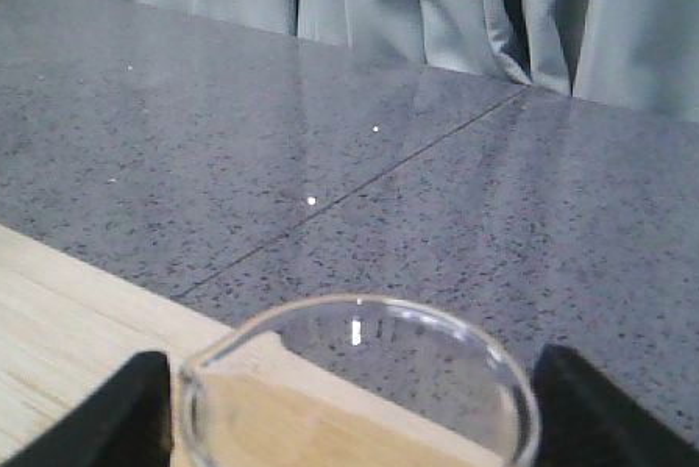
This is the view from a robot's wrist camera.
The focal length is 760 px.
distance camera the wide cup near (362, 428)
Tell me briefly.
Somewhere near 0.179 m.
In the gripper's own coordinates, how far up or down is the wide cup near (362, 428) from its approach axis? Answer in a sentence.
Move the gripper 0.043 m down.
